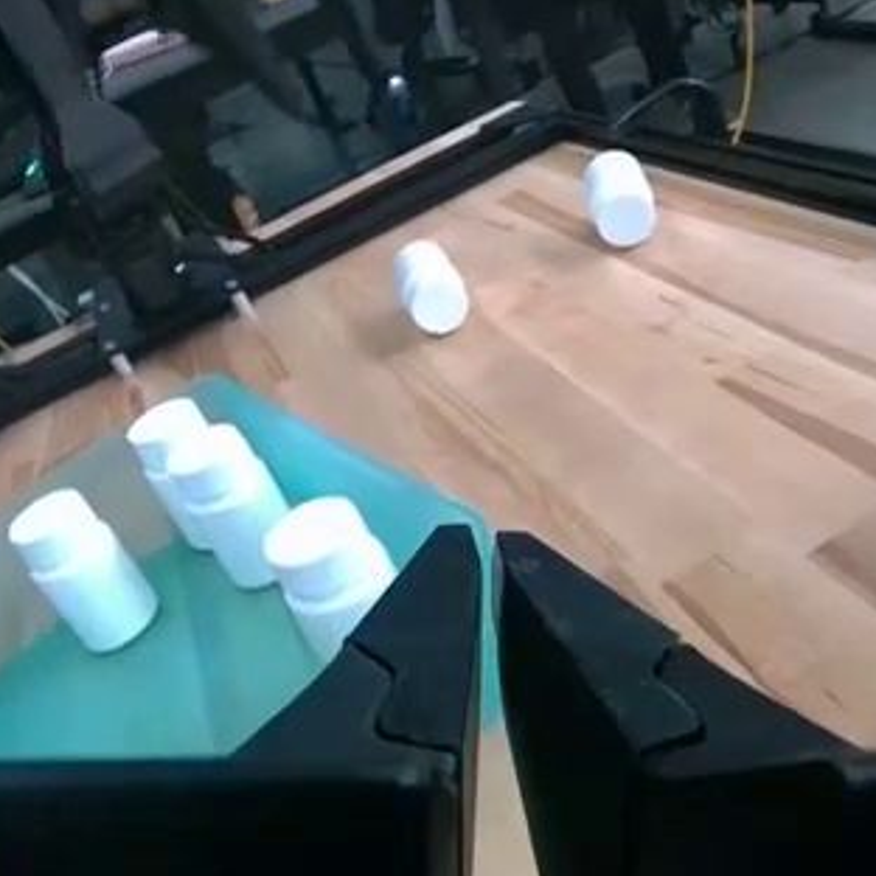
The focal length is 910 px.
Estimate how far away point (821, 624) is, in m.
0.29
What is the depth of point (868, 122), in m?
2.64
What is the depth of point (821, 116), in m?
2.81
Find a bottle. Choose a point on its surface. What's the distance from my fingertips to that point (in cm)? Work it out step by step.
Where the fingertips would meet: at (498, 561), depth ≈ 10.9 cm
Bottle: at (228, 489), depth ≈ 39.1 cm
Ahead = object depth - fingertip depth = 39.1 - 10.9 = 28.2 cm
Right of the fingertips ≈ -8.9 cm
Down from the fingertips ≈ 1.7 cm
Straight-line distance = √(ahead² + right² + down²) = √(28.2² + (-8.9)² + 1.7²) = 29.6 cm
